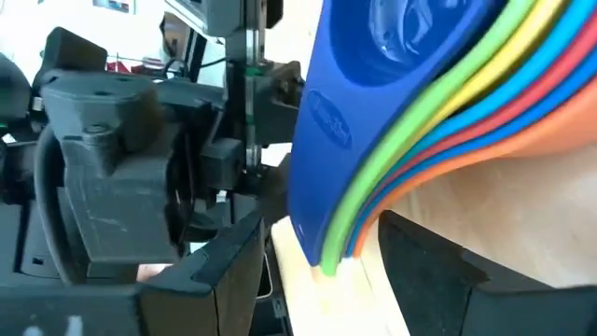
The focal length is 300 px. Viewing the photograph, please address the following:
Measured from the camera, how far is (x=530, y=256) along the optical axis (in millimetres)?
107

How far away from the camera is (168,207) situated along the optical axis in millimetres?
115

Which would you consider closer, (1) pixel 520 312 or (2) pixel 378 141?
(1) pixel 520 312

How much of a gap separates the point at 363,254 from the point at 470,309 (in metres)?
0.124

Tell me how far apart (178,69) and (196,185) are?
549 mm

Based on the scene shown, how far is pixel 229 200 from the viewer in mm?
155

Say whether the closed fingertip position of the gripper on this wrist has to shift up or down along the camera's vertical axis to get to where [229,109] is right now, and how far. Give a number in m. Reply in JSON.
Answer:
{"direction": "up", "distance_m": 0.047}

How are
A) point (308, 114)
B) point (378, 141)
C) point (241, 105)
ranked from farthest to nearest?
point (241, 105), point (308, 114), point (378, 141)

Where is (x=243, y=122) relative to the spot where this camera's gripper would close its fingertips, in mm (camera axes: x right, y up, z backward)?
(-35, 41, -37)

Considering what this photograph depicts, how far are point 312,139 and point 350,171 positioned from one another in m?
0.019

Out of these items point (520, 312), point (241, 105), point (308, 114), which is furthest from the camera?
point (241, 105)

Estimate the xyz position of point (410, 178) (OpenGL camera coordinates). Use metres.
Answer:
(0.033, -0.003, -0.086)

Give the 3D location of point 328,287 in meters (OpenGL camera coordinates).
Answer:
(0.025, -0.083, -0.215)

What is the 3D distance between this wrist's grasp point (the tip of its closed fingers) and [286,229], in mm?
167

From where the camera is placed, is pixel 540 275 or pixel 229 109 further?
pixel 229 109

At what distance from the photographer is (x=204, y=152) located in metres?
0.137

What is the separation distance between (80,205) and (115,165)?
2.3cm

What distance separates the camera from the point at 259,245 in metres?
0.093

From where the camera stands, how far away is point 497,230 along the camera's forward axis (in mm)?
116

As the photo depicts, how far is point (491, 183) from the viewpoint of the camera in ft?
0.387

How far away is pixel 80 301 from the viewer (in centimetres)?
3.4

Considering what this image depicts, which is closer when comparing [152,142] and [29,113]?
[152,142]

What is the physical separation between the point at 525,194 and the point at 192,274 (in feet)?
0.375

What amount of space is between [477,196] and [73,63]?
0.740 ft

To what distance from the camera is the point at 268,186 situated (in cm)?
16.3

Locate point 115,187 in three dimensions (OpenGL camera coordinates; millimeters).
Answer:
(-64, -6, -108)

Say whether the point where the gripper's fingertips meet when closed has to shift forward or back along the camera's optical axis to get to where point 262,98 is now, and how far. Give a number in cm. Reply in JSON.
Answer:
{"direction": "forward", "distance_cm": 3.1}
